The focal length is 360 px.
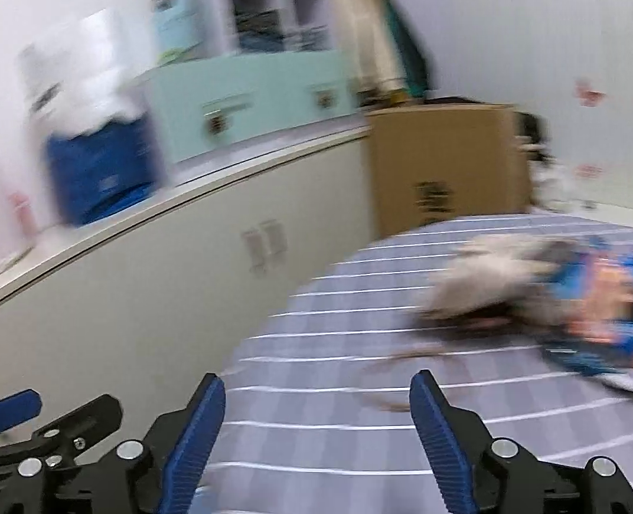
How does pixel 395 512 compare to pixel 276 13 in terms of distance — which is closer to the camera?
pixel 395 512

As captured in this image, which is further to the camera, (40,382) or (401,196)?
(401,196)

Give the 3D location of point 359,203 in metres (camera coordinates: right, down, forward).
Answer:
(0.138, -0.174, 1.171)

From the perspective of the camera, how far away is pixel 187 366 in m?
0.75

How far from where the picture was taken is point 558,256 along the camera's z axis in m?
0.23

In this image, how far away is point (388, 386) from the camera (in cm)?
23.4

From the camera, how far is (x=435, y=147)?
99.7 cm

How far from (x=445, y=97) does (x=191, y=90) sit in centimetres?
116.8

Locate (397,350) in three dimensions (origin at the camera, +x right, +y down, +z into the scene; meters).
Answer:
(0.062, 0.071, 0.267)

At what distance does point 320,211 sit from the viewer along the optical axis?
3.388 ft

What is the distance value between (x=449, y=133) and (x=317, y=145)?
37.9 cm

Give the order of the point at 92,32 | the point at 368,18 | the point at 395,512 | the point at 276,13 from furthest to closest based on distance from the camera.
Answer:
the point at 368,18
the point at 276,13
the point at 92,32
the point at 395,512

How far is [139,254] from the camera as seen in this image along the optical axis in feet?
2.08

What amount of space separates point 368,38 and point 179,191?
0.89m

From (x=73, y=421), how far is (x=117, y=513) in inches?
3.48

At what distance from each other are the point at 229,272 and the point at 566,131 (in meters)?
1.48

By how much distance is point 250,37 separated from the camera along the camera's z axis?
34.34 inches

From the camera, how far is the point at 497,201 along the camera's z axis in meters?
0.95

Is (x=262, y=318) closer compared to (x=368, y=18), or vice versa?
(x=262, y=318)

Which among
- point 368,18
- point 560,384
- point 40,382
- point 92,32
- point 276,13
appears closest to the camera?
point 560,384

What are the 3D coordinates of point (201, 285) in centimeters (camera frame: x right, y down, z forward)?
(-24.9, 6.0, 75.6)

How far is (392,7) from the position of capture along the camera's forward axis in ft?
3.95

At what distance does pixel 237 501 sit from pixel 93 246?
0.55 metres
